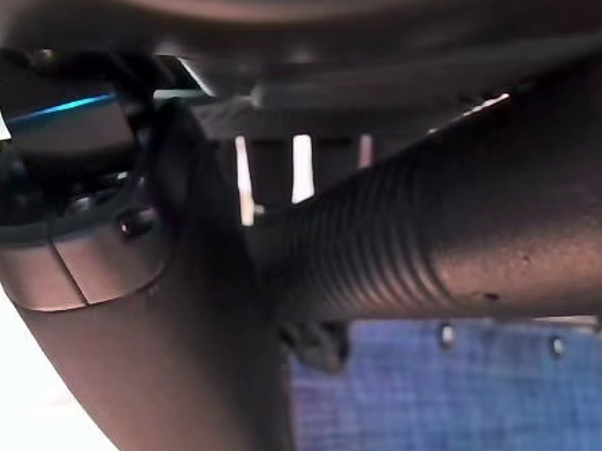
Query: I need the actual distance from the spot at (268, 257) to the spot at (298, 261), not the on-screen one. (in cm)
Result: 0.8
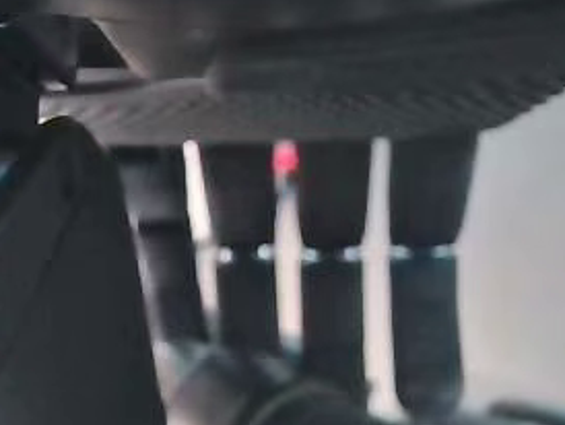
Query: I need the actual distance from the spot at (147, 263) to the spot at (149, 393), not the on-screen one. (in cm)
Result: 5.8
